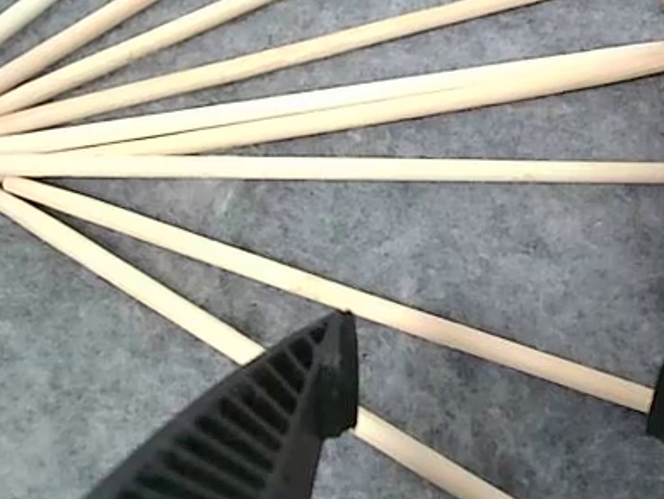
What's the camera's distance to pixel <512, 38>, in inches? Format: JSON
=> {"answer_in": 8.1}
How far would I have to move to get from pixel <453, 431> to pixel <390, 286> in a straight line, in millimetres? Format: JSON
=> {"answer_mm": 36}
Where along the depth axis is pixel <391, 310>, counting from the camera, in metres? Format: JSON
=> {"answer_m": 0.174}
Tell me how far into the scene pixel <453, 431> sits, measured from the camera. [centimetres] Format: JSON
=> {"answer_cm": 16.8}
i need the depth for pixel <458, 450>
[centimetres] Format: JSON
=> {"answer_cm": 16.7}
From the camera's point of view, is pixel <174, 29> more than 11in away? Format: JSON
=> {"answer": false}
